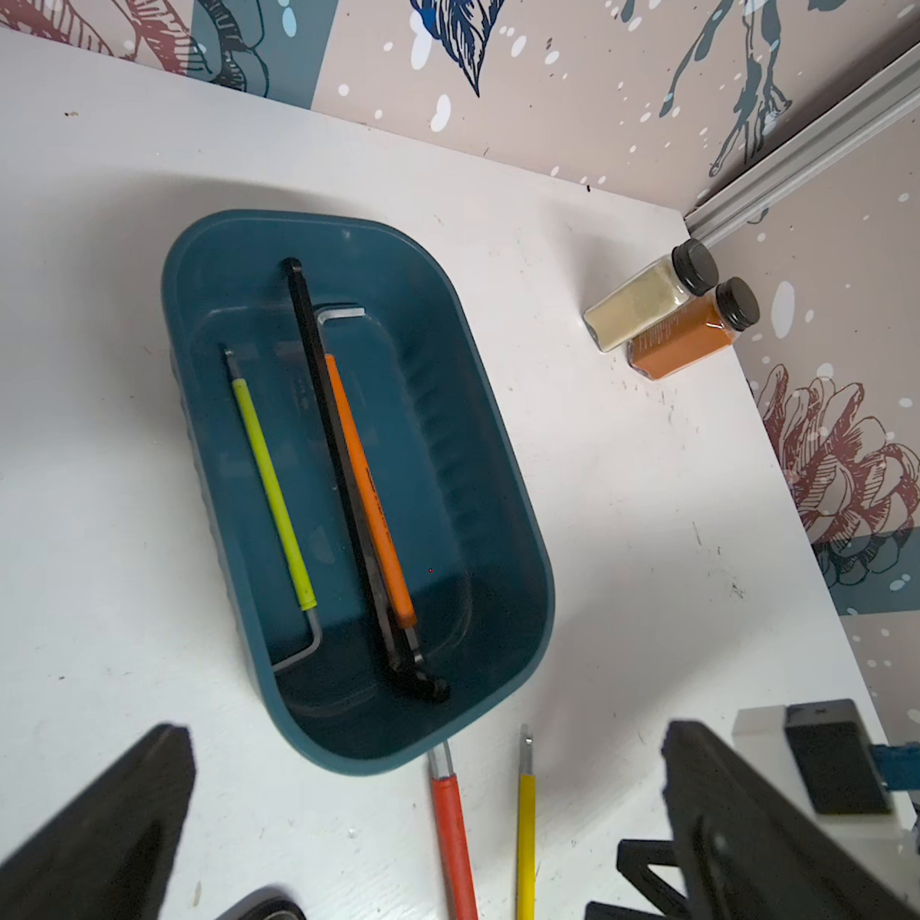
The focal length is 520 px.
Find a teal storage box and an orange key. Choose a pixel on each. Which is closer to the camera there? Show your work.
Teal storage box: at (447, 477), depth: about 33.1 cm
Orange key: at (386, 550), depth: about 28.6 cm
Compare the depths: 28.6 < 33.1
Closer to the camera: orange key
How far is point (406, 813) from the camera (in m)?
0.271
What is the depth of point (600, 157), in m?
0.565
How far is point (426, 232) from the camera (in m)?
0.416
